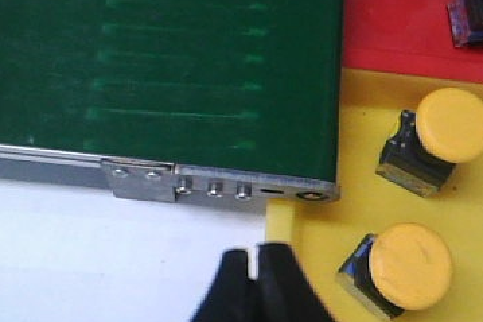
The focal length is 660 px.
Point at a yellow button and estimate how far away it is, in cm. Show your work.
Location: (454, 120)
Endpoints: (454, 88), (454, 162)
Apparent span = 162 - 88 = 74 px
Actual span ≈ 3.7 cm
Depth = focal length · actual span / apparent span = 660 · 3.7 / 74 = 33.0 cm
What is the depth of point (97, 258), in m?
0.359
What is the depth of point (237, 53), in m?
0.329
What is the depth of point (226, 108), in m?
0.319
